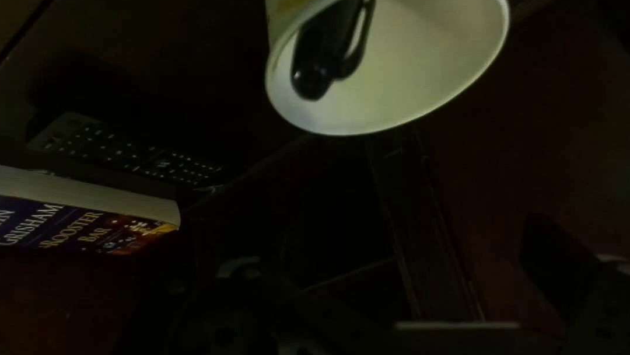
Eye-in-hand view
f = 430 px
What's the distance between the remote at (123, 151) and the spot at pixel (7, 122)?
75mm.

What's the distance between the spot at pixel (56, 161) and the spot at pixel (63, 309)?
206mm.

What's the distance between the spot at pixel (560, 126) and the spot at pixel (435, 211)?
109mm.

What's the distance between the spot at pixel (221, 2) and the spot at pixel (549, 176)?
246mm.

